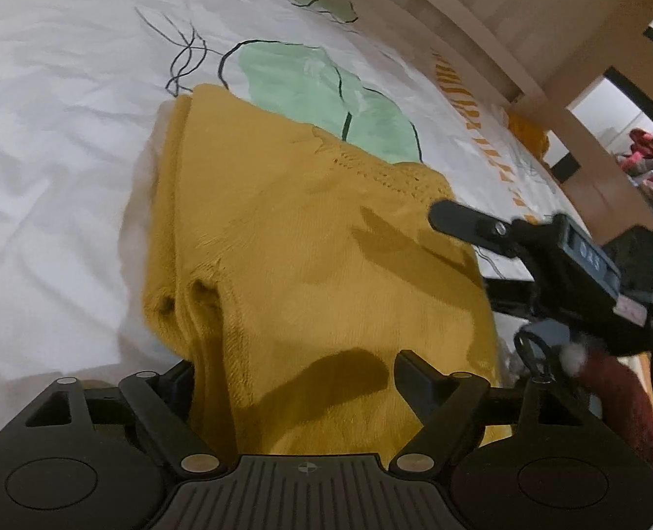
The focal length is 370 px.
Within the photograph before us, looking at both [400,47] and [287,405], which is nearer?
[287,405]

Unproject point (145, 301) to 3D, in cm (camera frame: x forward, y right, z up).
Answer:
(12.5, -6.8, -1.4)

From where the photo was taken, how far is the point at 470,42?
977mm

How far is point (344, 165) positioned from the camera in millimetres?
228

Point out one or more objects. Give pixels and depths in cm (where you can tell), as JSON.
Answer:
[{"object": "red sleeve", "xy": [624, 401]}, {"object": "white bed cover", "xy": [27, 152], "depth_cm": 12.5}, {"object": "mustard-yellow knit garment", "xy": [290, 220], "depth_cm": 17.2}]

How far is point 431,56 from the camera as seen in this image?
2.732ft

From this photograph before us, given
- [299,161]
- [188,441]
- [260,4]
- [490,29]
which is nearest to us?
[188,441]

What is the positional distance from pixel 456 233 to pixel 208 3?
415 mm

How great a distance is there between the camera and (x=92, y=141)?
6.09 inches

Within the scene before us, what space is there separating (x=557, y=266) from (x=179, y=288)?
0.555 feet

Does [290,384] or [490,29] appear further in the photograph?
[490,29]

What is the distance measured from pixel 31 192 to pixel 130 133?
7.3cm

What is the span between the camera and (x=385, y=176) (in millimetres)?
241

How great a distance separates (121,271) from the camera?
0.129m

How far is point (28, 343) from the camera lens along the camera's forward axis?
90 millimetres

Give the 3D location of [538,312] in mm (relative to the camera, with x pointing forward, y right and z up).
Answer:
(200, 133, -29)

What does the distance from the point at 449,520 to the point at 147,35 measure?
36.2 centimetres

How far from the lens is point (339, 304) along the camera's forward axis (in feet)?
0.512
